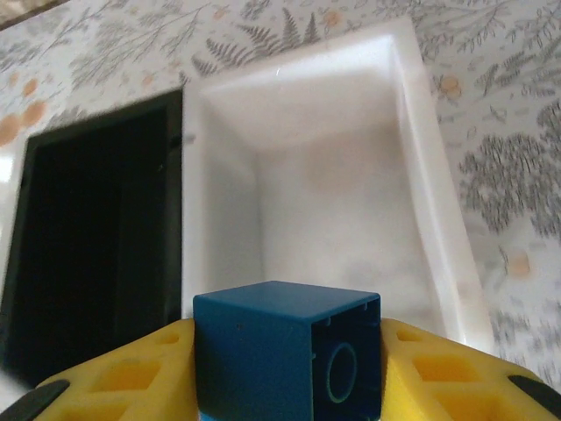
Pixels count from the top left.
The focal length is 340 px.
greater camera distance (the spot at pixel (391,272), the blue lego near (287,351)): spot at pixel (391,272)
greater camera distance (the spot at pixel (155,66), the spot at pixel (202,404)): spot at pixel (155,66)
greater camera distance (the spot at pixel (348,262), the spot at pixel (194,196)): spot at pixel (348,262)
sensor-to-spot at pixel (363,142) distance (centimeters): 22.5
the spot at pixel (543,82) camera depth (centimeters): 20.2
